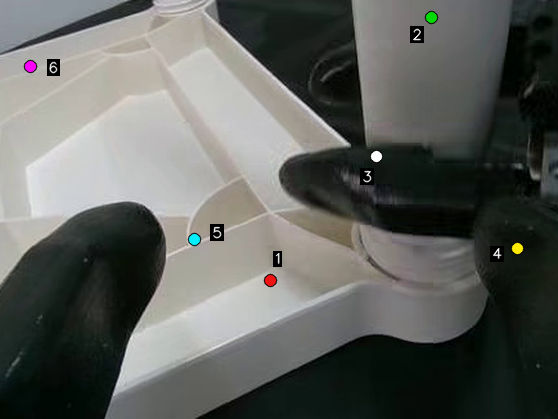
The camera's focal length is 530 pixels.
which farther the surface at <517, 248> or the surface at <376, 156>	The surface at <376, 156>.
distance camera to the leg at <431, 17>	14 cm.
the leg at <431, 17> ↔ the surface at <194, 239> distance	13 cm.
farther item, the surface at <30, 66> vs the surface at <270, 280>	The surface at <30, 66>.
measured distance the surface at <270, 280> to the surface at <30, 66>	27 cm.
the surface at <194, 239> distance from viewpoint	22 cm.
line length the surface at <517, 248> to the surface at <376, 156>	7 cm.
